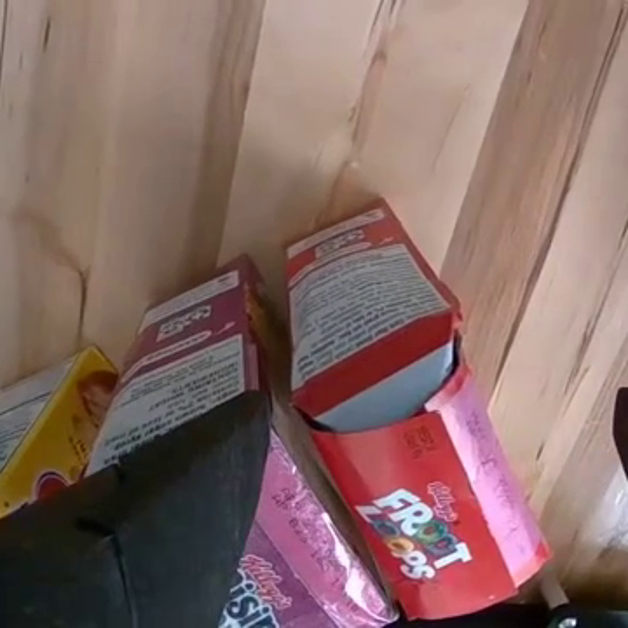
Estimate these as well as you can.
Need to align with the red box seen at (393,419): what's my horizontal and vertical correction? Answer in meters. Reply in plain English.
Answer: Translate 0.011 m to the left and 0.003 m down.
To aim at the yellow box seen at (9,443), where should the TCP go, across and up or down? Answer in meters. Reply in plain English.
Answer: Just 0.127 m to the left and 0.041 m down.
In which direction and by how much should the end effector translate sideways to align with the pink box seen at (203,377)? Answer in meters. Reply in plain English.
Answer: It's 0.057 m to the left.
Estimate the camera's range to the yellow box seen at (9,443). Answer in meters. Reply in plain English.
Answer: Around 0.169 m.
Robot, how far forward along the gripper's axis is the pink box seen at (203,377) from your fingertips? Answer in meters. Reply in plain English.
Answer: The pink box seen at (203,377): 0.027 m.
